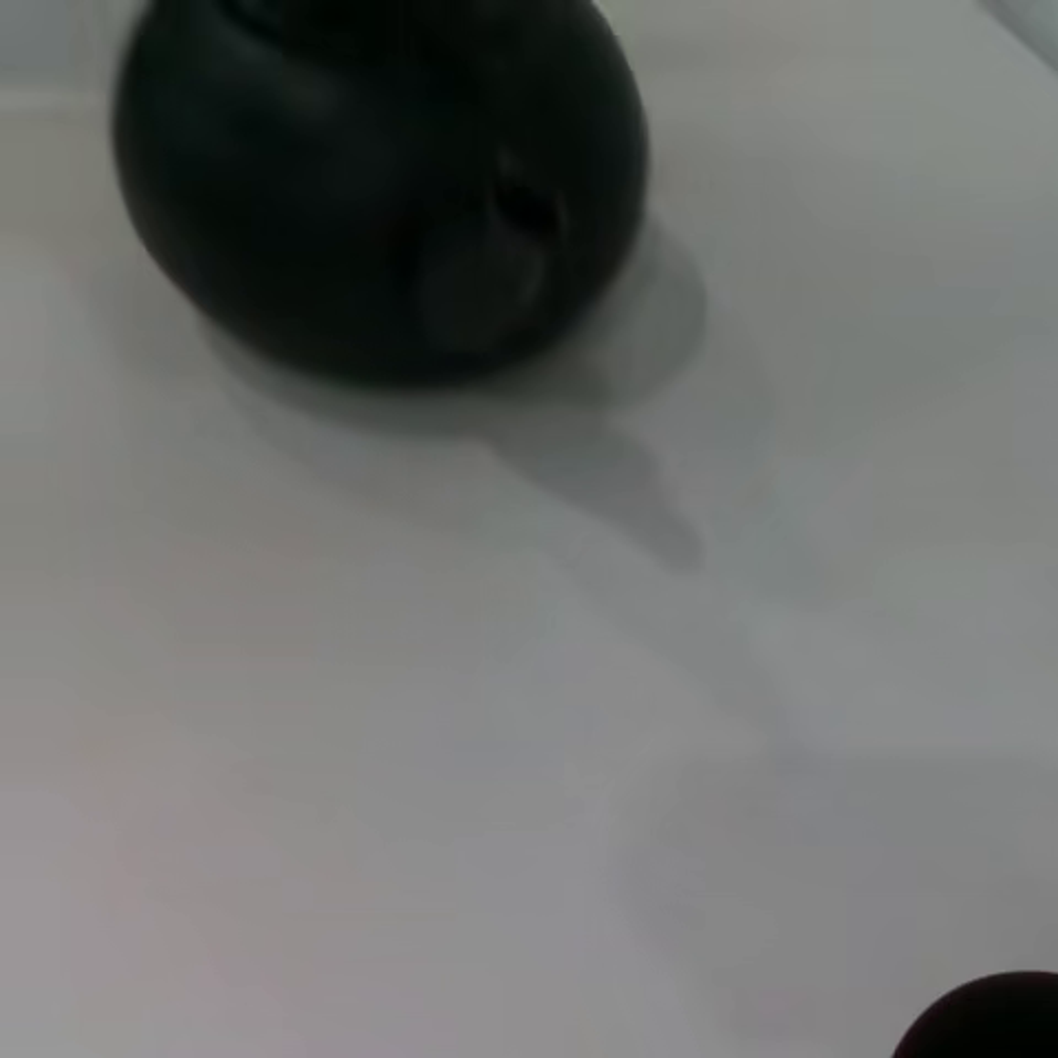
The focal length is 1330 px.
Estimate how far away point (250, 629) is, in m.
0.278
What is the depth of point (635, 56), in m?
0.465
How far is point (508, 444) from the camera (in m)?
0.324
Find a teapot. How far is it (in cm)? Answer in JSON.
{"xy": [375, 177], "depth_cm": 27.4}
